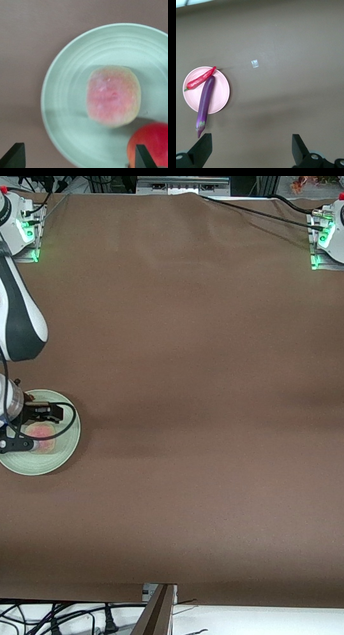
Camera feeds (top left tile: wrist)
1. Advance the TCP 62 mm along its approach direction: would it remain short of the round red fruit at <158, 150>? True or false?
false
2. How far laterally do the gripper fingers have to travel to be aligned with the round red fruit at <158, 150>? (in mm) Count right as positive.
85
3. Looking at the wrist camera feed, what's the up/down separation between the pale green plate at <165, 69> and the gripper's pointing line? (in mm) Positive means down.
-62
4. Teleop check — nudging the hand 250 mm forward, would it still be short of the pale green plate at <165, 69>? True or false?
false
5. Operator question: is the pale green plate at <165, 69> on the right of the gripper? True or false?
true
